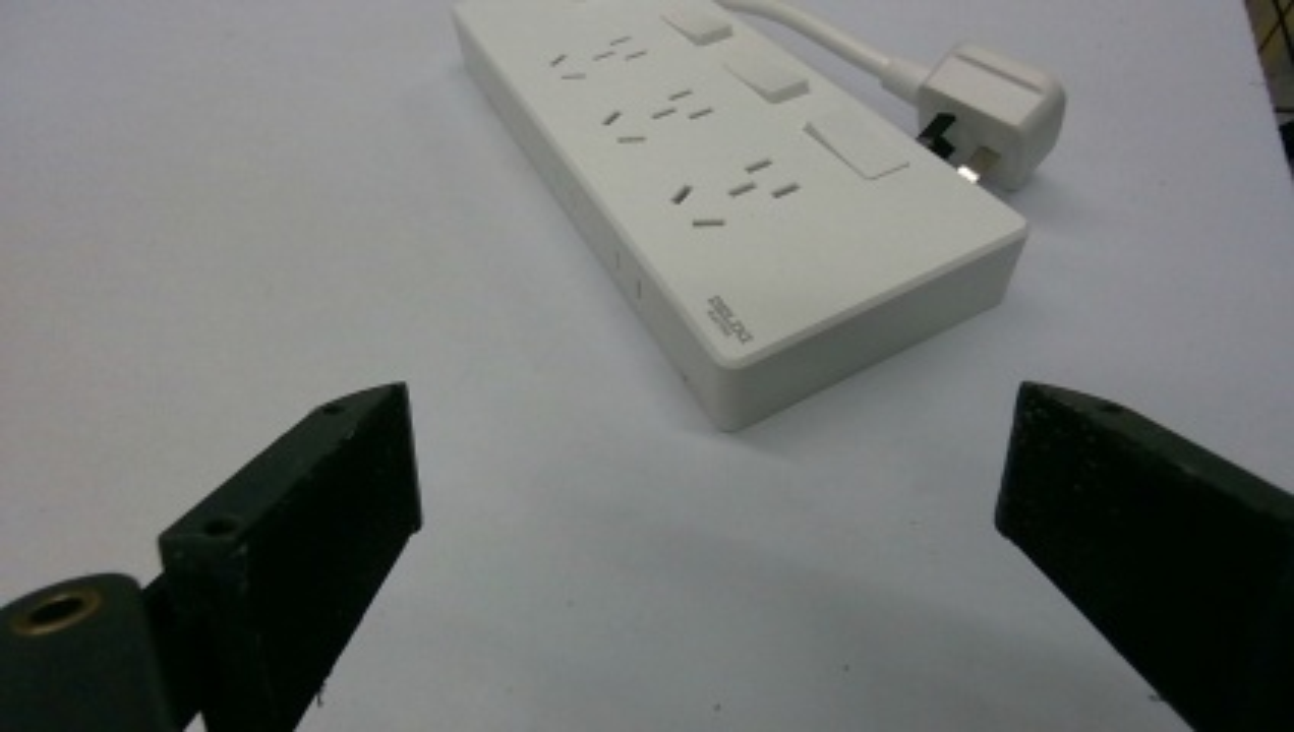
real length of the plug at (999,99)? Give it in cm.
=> 3.9 cm.
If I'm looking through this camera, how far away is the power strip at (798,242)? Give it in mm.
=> 159 mm.
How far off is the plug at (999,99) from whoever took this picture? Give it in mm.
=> 176 mm.
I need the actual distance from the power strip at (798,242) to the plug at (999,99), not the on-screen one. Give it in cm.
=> 7.3 cm.
